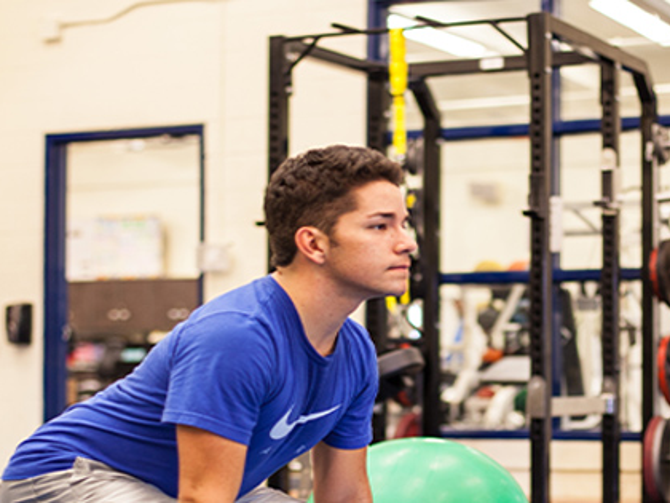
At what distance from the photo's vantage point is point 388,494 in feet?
9.66

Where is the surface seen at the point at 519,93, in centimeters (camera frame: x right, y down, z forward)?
(92, -79, 666)

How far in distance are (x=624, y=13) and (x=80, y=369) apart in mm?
3114

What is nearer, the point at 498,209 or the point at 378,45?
the point at 378,45

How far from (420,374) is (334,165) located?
301cm

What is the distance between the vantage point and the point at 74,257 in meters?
6.80

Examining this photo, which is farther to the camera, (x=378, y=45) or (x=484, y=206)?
(x=484, y=206)

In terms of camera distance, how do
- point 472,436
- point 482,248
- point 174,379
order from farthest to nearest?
point 482,248
point 472,436
point 174,379

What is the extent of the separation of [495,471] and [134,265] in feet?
13.9

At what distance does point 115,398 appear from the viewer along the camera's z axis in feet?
5.89

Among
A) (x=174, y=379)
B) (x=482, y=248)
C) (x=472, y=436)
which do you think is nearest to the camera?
(x=174, y=379)

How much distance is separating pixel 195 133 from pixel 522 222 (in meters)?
2.22

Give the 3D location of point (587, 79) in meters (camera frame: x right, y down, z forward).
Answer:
(1.11, -0.76, 5.86)

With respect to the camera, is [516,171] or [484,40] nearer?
[484,40]

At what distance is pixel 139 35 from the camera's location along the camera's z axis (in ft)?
20.8

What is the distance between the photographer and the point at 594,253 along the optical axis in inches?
256

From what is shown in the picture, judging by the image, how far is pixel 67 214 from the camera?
6.77m

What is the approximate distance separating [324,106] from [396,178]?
4.04 metres

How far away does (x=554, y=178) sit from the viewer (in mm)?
5374

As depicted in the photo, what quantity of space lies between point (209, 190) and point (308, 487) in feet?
6.95

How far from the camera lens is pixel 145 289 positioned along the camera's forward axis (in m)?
6.66

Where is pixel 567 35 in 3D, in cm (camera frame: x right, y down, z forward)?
(68, -63, 390)

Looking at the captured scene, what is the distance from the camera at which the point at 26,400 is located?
21.7 feet
